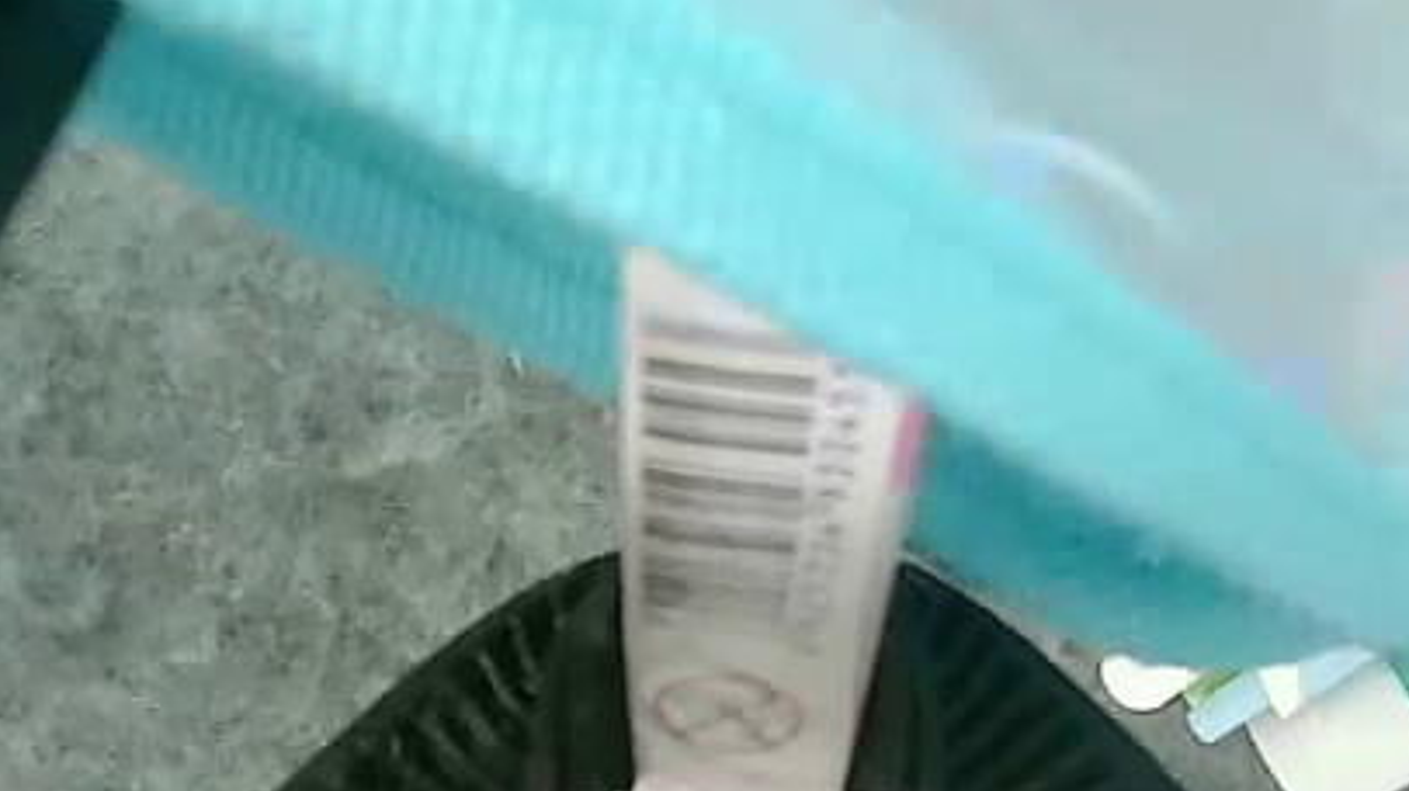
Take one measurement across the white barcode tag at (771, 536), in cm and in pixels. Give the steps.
True size ≈ 1.9 cm
Edges: (622, 533), (900, 540)
Apparent size = √((900 − 622)² + (540 − 533)²) = 278 px
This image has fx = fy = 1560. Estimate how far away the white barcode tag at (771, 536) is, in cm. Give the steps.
Depth = focal length × true size / apparent size = 1560 × 1.9 / 278 = 10.7 cm
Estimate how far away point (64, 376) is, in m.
0.21
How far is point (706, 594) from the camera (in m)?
0.11
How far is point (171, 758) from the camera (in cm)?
23.4
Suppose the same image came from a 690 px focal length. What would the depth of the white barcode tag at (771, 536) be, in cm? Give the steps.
Depth = focal length × true size / apparent size = 690 × 1.9 / 278 = 4.7 cm
